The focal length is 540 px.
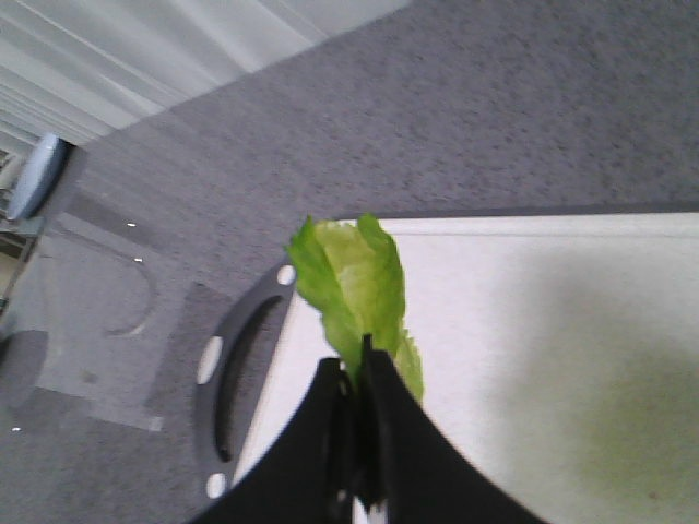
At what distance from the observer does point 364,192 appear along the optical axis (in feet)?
1.21

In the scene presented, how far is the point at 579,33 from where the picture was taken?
0.955ft

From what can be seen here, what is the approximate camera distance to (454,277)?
0.901 feet

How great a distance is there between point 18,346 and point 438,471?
33.41 inches

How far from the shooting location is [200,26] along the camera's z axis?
529 millimetres

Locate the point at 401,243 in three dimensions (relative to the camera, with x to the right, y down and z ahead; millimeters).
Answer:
(32, -3, 313)

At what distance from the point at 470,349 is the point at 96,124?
0.82 metres

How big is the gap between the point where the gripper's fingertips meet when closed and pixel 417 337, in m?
0.16

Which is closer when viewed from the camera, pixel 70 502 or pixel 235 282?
pixel 235 282

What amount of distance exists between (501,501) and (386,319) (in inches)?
2.54

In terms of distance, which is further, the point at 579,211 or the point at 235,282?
the point at 235,282

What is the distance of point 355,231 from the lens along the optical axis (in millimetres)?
135

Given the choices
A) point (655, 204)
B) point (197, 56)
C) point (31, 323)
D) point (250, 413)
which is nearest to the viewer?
point (655, 204)

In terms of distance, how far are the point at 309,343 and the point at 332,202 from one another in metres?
0.11

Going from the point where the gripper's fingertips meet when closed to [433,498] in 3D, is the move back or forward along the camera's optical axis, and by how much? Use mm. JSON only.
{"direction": "back", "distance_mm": 52}

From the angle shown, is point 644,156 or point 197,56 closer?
point 644,156

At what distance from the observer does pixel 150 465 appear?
1.346 feet

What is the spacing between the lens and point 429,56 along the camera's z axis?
1.232ft

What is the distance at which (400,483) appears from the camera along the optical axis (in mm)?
69

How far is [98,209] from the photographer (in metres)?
0.76

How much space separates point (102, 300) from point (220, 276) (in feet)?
0.78

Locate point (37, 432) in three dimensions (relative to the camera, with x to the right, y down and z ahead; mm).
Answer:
(-333, 198, 585)

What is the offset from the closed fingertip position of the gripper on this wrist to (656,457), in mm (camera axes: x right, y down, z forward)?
(102, 38, 66)

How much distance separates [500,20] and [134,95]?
0.55m

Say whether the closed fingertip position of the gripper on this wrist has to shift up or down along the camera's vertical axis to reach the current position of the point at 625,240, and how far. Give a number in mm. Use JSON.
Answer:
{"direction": "up", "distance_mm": 35}

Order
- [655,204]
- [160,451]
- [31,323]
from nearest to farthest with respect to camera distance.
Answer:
[655,204]
[160,451]
[31,323]

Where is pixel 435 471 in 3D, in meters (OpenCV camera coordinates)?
(0.012, 0.029, 0.071)
